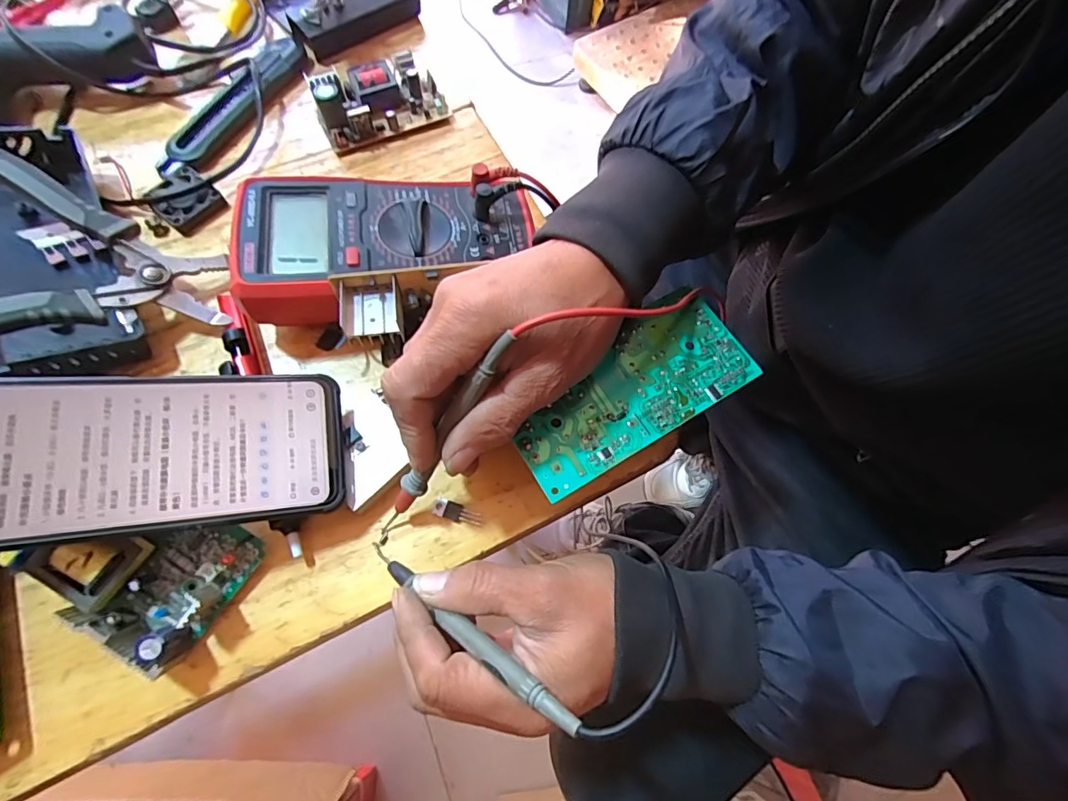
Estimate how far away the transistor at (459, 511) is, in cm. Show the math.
Edge pixels: (433, 504), (481, 521)
True span ≈ 3.0 cm
Span in the image = √((481 - 433)² + (521 - 504)²) = 51 px
Focal length ≈ 510 px
Depth = focal length × true span / span in the image = 510 × 3.0 / 51 = 30.0 cm
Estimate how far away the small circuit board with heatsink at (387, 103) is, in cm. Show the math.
Edge pixels: (318, 117), (434, 78)
True span ≈ 9.7 cm
Span in the image = √((434 - 318)² + (117 - 78)²) = 122 px
Depth = focal length × true span / span in the image = 510 × 9.7 / 122 = 40.5 cm
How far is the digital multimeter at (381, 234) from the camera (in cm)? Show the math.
Edge pixels: (229, 244), (531, 244)
True span ≈ 19.5 cm
Span in the image = 531 - 229 = 302 px
Depth = focal length × true span / span in the image = 510 × 19.5 / 302 = 32.9 cm
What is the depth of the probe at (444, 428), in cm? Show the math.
Edge pixels: (510, 331), (381, 536)
True span ≈ 12.1 cm
Span in the image = √((510 - 381)² + (536 - 331)²) = 242 px
Depth = focal length × true span / span in the image = 510 × 12.1 / 242 = 25.5 cm
